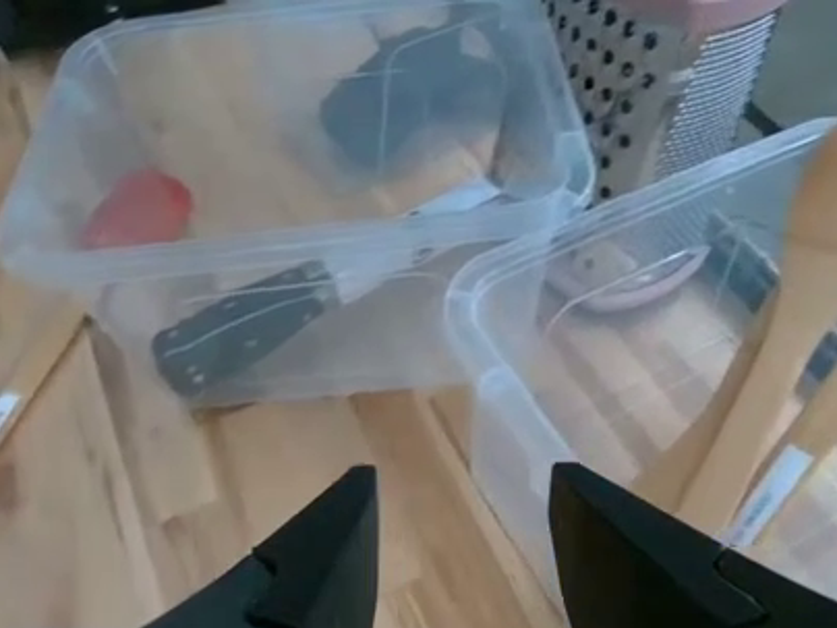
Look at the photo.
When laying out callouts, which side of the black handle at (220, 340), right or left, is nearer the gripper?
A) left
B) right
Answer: B)
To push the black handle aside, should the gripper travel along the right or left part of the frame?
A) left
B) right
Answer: A)
